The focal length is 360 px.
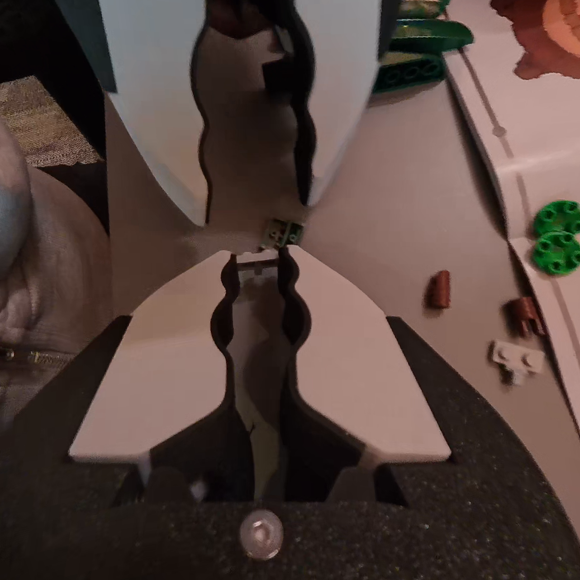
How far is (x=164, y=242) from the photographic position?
164 mm

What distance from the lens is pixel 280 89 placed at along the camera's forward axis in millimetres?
170

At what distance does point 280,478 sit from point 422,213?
0.395ft

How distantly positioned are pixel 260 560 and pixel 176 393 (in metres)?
0.03

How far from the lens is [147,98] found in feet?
0.33

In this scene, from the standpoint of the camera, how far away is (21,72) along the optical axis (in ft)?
0.95

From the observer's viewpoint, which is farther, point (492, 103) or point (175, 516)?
point (492, 103)

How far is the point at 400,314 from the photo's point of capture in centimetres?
14.8

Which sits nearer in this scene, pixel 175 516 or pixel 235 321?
pixel 175 516

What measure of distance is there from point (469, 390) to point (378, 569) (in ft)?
0.14

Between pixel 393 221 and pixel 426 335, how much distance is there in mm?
48

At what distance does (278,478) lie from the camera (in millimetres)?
139

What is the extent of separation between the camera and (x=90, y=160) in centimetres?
101.7

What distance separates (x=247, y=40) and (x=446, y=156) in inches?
4.56

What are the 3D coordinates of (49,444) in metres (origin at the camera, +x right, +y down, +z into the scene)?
(-0.042, 0.027, 0.062)

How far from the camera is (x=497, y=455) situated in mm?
67

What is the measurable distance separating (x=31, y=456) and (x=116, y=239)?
12.5 centimetres

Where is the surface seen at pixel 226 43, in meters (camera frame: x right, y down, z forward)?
(-0.033, -0.128, 0.184)

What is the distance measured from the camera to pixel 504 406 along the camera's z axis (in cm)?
13.8

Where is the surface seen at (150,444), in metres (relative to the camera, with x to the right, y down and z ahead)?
(-0.025, 0.027, 0.063)
